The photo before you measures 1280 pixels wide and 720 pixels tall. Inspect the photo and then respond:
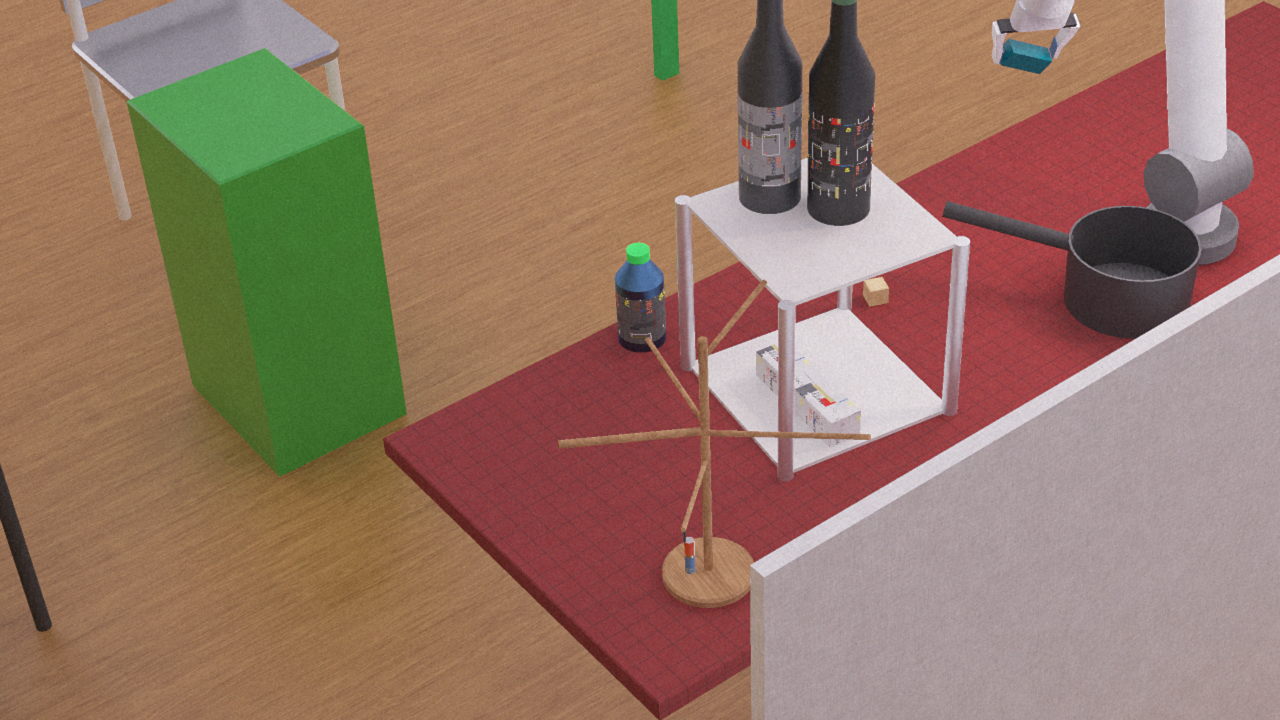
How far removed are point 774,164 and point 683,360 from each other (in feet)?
1.11

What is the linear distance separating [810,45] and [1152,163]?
2375 mm

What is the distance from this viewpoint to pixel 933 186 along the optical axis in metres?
2.92

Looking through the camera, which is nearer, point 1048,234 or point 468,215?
point 1048,234

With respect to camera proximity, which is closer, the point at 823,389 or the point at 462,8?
the point at 823,389

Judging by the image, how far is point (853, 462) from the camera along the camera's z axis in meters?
2.47

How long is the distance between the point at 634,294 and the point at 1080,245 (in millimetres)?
615

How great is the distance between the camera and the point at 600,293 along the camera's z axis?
4260 mm

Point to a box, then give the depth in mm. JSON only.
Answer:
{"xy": [812, 396], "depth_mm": 2498}

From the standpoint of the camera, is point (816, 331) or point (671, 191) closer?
point (816, 331)

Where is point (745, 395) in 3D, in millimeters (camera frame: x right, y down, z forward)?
(134, 45, 2568)

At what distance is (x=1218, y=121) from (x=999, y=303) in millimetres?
371

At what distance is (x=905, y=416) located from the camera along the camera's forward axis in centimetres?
252.3

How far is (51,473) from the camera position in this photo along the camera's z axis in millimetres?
3883

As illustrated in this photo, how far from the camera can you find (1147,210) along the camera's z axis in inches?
106.17

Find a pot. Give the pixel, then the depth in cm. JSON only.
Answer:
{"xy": [1117, 254], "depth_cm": 274.8}

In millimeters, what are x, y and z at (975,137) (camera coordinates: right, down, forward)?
(777, -515, 4667)

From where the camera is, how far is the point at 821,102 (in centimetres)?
230.9

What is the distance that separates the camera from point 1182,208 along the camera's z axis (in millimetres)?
2704
